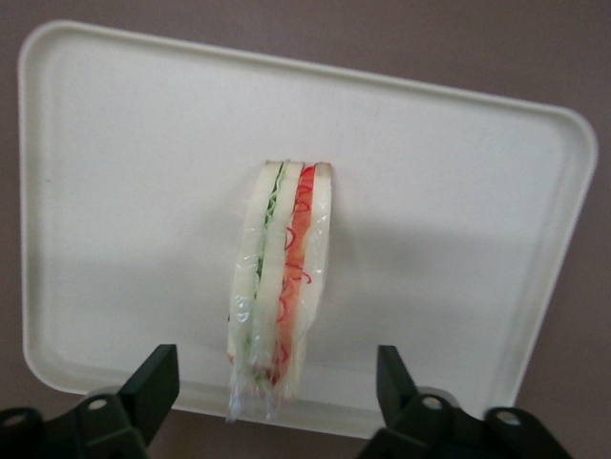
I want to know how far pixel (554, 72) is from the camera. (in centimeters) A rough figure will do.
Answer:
roughly 24 cm
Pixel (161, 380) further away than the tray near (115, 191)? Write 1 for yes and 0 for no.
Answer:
0
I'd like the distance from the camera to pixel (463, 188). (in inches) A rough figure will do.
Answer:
roughly 10 in
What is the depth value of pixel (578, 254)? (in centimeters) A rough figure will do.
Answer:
roughly 26 cm
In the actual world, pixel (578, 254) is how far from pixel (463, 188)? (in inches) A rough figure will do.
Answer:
roughly 4 in
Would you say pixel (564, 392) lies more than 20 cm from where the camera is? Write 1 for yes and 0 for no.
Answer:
1
